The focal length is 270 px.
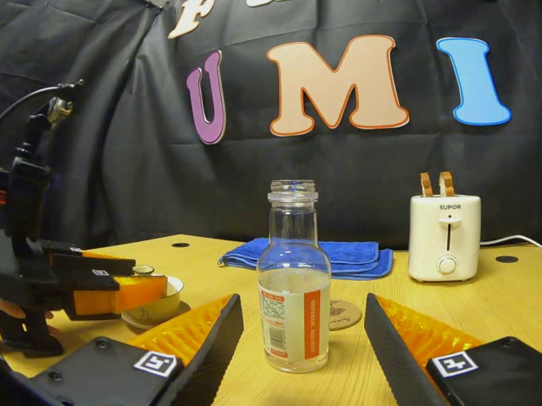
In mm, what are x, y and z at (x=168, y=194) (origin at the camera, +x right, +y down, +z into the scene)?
(-388, -31, 930)

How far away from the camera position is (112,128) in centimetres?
88.6

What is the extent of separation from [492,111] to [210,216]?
2.973ft

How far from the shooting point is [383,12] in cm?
52.2

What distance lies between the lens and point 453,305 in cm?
27.0

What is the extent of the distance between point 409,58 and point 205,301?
0.77m

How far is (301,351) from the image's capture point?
18.5cm

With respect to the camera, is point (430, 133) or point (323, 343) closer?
point (323, 343)

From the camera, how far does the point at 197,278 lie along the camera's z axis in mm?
471

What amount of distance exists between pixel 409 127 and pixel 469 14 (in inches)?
20.09

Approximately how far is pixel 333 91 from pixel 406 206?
39.3 cm

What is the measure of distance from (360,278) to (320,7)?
895 millimetres

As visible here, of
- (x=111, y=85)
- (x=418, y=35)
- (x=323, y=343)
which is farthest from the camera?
(x=111, y=85)

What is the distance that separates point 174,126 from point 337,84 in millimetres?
612

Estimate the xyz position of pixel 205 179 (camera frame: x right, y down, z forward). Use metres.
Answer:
(-0.220, -0.084, 0.843)

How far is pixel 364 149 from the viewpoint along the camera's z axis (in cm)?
60.3

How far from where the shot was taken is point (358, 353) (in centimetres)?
21.2

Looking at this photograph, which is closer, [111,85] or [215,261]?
[215,261]

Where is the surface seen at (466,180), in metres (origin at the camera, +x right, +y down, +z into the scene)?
(0.461, -0.054, 0.492)

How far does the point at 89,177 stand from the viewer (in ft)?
2.66

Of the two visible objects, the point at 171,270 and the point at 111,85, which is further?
the point at 111,85

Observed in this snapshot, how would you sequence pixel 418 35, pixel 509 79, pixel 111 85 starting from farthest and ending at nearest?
pixel 111 85
pixel 418 35
pixel 509 79

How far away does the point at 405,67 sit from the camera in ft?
1.72
